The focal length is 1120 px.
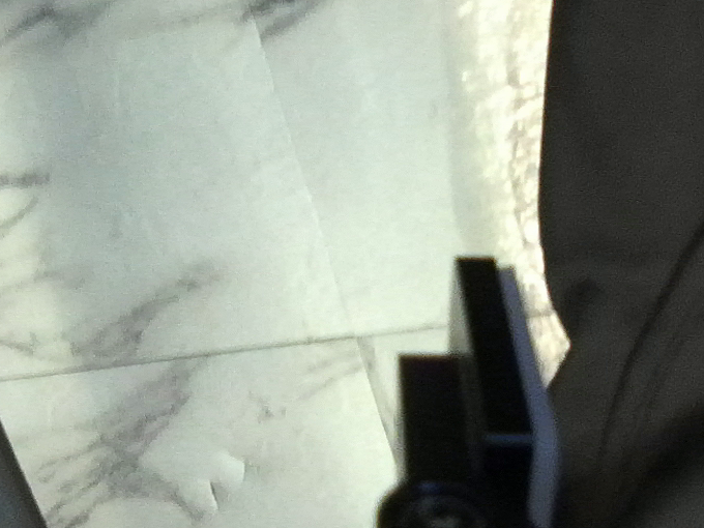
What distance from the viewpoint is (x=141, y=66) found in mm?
329

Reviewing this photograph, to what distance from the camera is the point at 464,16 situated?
0.931 feet

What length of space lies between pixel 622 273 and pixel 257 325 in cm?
12.1

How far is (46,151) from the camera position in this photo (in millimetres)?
355

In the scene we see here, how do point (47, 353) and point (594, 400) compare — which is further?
point (47, 353)

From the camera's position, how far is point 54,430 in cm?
40.1

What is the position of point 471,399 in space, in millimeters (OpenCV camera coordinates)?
(12, 14, 114)

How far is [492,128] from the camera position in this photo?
0.291 metres

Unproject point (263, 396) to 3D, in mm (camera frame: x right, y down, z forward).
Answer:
(-28, 42, 356)

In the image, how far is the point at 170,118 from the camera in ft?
1.089

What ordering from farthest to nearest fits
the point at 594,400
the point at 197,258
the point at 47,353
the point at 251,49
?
the point at 47,353 → the point at 197,258 → the point at 251,49 → the point at 594,400

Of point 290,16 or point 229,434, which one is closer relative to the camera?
point 290,16

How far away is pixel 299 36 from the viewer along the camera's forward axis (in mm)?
305

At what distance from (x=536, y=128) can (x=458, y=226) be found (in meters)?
0.036

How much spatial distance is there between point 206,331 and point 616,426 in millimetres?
137

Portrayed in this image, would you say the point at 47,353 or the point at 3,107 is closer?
the point at 3,107

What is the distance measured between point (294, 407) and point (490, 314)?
23.1 centimetres

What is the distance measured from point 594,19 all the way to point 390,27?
5.7 cm

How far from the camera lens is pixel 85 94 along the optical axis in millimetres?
341

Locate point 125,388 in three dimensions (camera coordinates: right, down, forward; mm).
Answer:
(-77, 43, 379)

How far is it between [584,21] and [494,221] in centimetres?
6.2

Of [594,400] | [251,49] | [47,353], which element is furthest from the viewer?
[47,353]

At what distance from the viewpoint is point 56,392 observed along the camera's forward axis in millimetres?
394
